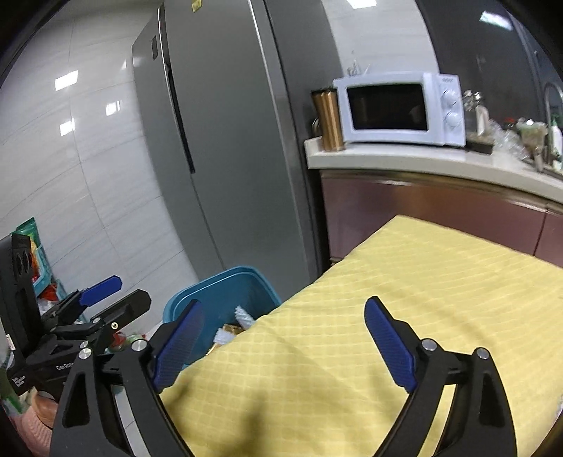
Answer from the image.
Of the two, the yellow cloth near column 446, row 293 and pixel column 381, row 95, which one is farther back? pixel column 381, row 95
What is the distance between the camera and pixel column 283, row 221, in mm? around 687 mm
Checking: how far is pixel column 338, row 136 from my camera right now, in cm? around 58.2 cm
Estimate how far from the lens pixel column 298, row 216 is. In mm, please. around 653 mm
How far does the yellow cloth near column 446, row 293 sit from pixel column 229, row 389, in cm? around 24.6 cm
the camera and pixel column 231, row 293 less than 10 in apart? no
